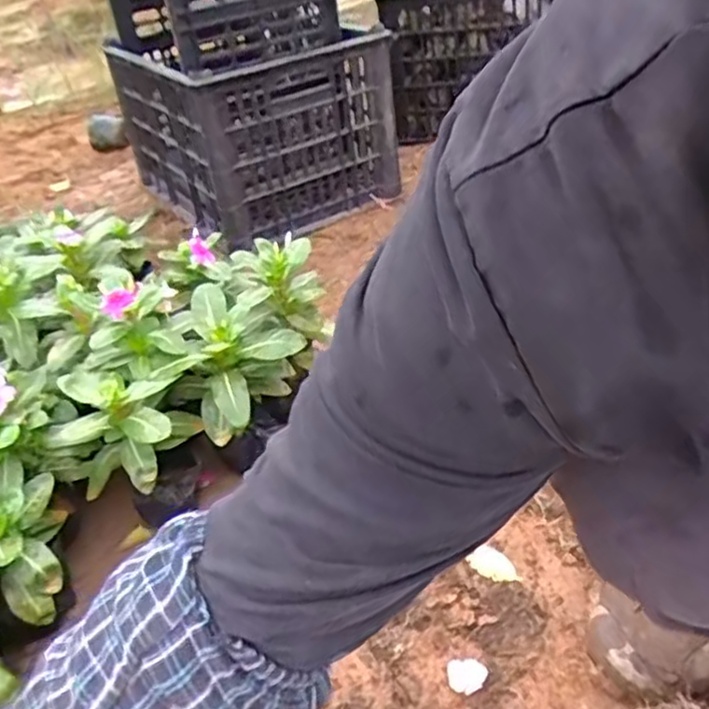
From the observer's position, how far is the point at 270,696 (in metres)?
0.312

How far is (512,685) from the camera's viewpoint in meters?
0.525

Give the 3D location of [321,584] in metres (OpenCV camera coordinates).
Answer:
(-0.012, 0.084, 0.256)

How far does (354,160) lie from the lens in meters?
1.172

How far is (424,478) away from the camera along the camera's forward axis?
0.229m

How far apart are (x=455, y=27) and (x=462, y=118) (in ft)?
3.906

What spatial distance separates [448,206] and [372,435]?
3.10 inches

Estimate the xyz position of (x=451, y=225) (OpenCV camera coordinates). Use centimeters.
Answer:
(2.7, -3.6, 19.5)

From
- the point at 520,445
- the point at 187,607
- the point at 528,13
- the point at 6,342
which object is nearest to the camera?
the point at 520,445

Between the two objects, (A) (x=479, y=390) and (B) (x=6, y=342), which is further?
(B) (x=6, y=342)

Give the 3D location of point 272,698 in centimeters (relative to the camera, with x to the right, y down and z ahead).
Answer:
(-3.7, 15.4, 31.4)

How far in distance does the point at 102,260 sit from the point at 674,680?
0.716 m

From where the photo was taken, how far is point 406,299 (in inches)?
8.43

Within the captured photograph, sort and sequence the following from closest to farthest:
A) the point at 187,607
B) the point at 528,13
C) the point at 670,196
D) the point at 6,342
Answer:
the point at 670,196
the point at 187,607
the point at 6,342
the point at 528,13

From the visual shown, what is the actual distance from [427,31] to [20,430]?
1038 millimetres

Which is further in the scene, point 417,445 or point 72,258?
point 72,258

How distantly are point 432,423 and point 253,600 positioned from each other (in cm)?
11.2

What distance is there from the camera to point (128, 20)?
3.860 feet

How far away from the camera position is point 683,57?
6.37 inches

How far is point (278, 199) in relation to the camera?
113.9 centimetres

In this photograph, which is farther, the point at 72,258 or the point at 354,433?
the point at 72,258

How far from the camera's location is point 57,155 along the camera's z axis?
155.8 centimetres

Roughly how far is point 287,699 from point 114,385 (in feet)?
1.241
